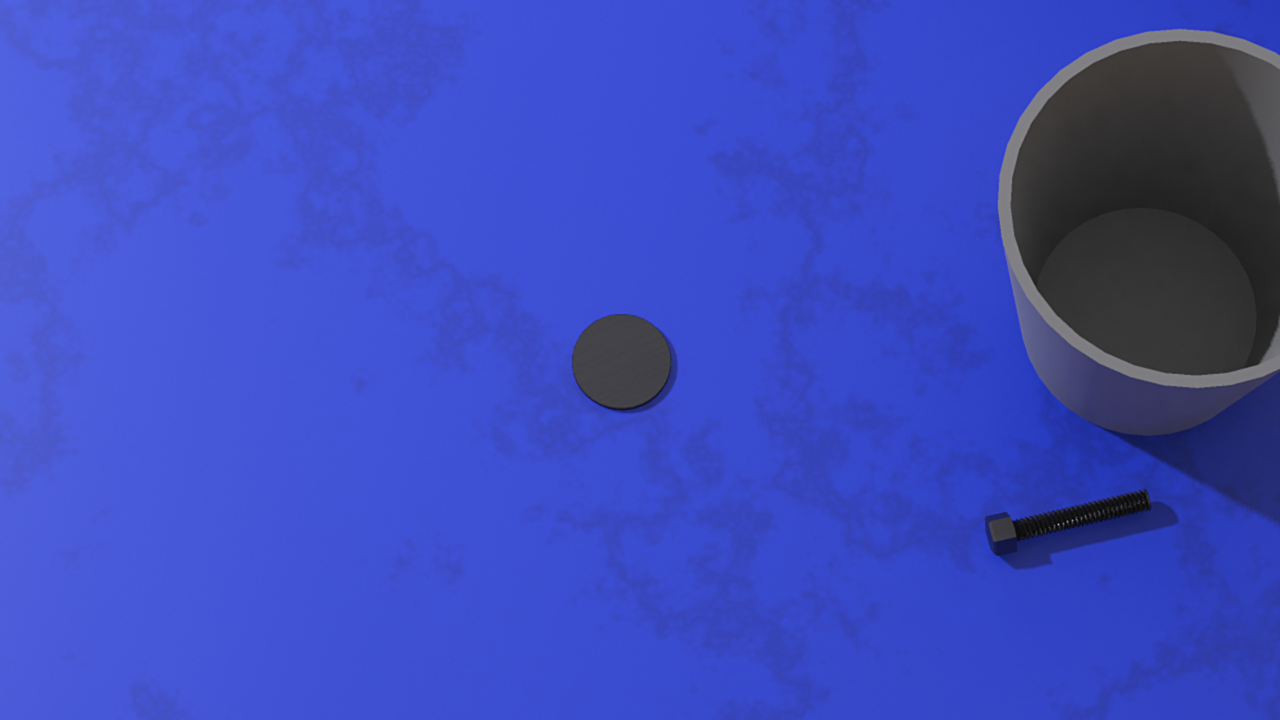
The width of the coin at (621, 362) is 1.0 in.
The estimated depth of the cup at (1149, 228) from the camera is 41.0 in.
